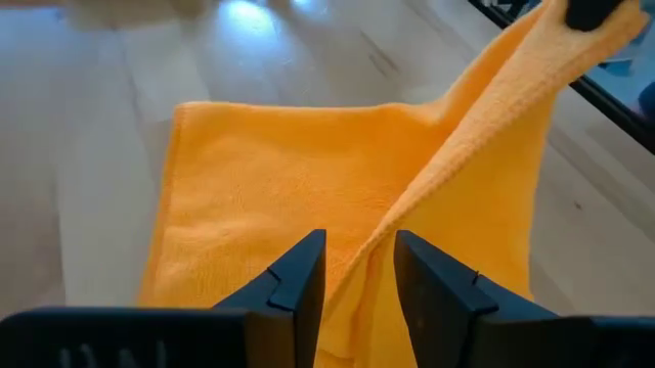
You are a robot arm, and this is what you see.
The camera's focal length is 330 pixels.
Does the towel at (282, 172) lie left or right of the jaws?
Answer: Left.
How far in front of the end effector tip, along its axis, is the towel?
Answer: 3.9 in.
